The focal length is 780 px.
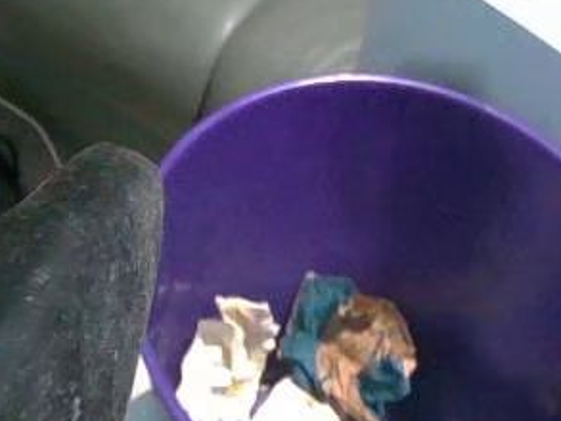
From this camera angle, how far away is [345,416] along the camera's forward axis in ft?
2.005

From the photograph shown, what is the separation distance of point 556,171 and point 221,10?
1.365 ft

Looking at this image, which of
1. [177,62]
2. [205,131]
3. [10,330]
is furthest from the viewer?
[177,62]

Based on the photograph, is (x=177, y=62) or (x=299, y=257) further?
(x=177, y=62)

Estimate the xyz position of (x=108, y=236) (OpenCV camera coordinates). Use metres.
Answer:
(-0.017, 0.002, 0.079)

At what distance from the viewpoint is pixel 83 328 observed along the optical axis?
0.072 metres

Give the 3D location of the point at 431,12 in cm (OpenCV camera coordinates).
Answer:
(10.2, -13.4, 50.8)

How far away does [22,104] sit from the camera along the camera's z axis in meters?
0.984

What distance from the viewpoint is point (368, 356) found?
0.612 m

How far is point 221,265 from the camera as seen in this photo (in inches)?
20.84

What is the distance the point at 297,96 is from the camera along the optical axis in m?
0.472

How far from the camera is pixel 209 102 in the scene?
77.0cm

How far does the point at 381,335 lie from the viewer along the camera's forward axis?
0.610 meters

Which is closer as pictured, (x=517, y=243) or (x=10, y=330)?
(x=10, y=330)

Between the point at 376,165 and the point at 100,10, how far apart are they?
405mm

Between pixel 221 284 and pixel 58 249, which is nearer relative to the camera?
pixel 58 249

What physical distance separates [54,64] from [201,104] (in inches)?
8.12

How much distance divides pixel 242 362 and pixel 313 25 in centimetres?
34.5

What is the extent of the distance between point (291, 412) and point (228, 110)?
9.93 inches

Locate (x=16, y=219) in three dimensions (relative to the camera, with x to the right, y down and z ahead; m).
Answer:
(-0.026, 0.001, 0.080)

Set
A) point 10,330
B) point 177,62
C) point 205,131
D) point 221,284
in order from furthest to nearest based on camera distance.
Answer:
point 177,62 > point 221,284 > point 205,131 > point 10,330

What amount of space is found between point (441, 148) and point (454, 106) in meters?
0.036

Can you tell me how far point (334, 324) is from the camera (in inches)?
24.46
